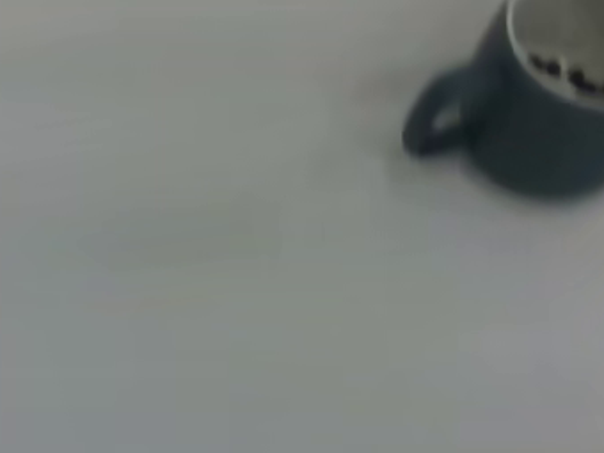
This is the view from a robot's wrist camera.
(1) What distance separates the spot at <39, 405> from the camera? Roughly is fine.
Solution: Around 49 centimeters
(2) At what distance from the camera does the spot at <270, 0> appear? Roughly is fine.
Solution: Around 59 centimeters
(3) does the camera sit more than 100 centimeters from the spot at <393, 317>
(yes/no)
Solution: No
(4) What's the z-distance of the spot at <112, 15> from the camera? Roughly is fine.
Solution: Around 58 centimeters
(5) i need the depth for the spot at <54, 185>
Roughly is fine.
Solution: Around 54 centimeters
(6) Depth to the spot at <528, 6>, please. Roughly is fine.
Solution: Around 52 centimeters
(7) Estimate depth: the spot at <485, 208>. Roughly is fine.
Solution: Around 55 centimeters
